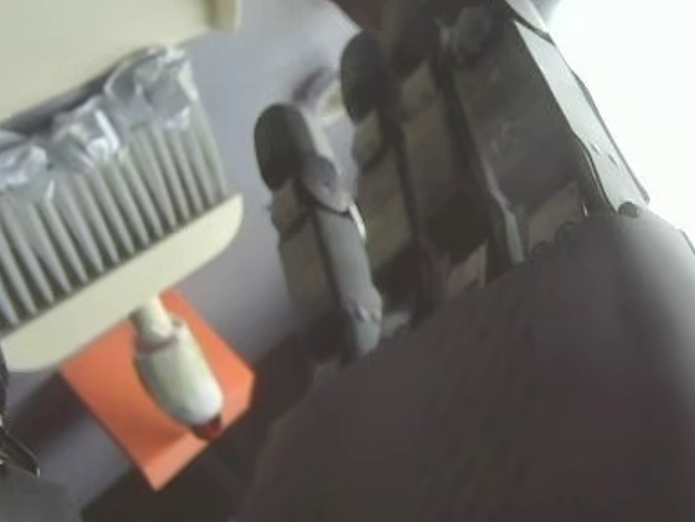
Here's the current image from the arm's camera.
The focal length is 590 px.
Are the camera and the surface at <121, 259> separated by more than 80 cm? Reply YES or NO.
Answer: NO
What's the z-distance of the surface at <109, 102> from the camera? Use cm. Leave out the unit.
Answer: 28.3
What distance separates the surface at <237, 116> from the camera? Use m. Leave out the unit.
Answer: 0.392
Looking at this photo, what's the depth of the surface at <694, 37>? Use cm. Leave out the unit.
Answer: 38.5
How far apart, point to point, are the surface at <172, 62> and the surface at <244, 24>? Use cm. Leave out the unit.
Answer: 5.8
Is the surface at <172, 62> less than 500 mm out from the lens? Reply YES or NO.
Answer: YES
